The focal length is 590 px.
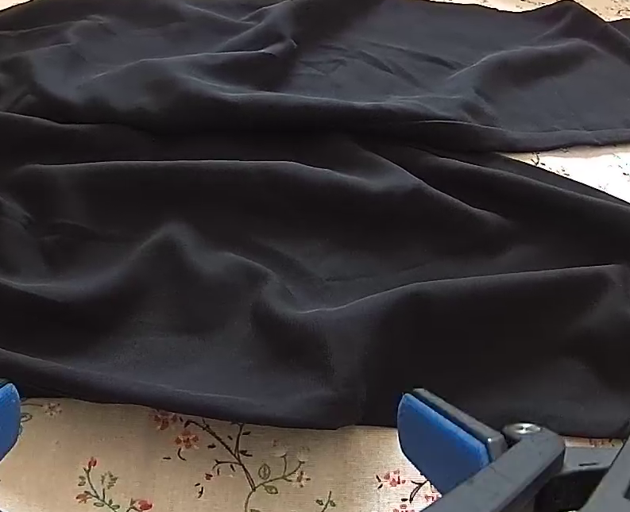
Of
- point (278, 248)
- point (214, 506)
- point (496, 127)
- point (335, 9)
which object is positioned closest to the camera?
point (214, 506)

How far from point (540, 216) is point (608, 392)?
126 mm

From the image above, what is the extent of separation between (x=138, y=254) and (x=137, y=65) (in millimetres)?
165

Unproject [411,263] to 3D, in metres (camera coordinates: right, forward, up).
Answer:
(0.056, 0.343, -0.004)

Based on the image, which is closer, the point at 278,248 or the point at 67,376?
the point at 67,376

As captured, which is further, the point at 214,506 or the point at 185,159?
the point at 185,159

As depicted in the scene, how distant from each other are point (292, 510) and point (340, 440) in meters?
0.041

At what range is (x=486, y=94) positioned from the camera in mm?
465

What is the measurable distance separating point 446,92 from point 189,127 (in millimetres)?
206

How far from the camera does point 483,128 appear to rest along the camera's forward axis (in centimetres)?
41.3

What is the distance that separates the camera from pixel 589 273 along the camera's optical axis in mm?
328

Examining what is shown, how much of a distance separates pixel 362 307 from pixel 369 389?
3.9 cm

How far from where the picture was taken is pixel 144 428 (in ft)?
0.860

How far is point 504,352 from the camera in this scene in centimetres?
30.3

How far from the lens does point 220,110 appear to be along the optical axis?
380mm

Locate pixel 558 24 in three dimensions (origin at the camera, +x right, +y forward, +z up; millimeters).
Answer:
(283, 593, 255)

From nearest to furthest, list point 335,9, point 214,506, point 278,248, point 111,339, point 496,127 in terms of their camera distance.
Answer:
point 214,506 → point 111,339 → point 278,248 → point 496,127 → point 335,9

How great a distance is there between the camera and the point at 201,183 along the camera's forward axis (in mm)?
345

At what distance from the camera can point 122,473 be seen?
0.802 ft

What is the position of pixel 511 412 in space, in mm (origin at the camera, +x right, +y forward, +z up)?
(103, 286, -79)

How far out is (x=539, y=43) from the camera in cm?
56.4

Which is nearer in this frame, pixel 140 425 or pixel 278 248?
pixel 140 425

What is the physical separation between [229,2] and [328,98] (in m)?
0.205
